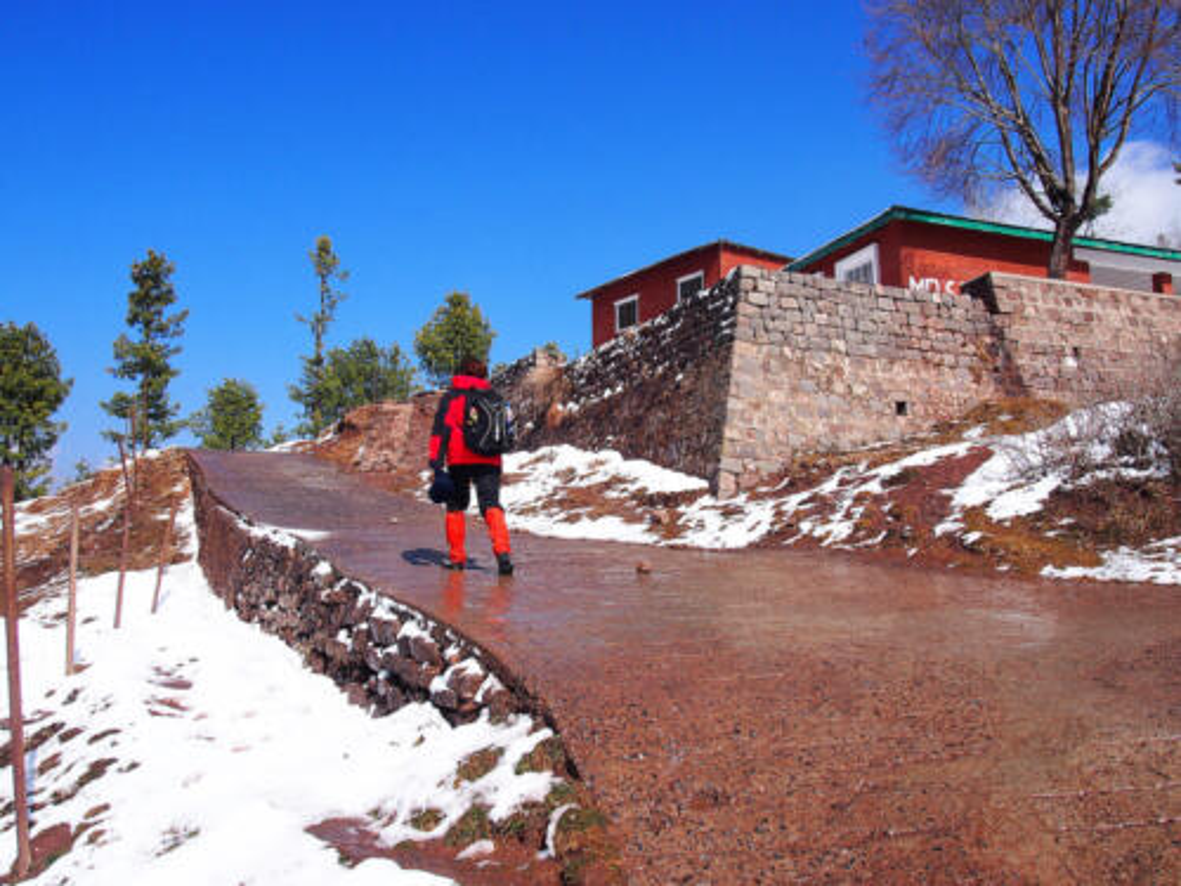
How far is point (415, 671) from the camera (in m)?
3.869
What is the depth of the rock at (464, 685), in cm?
337.5
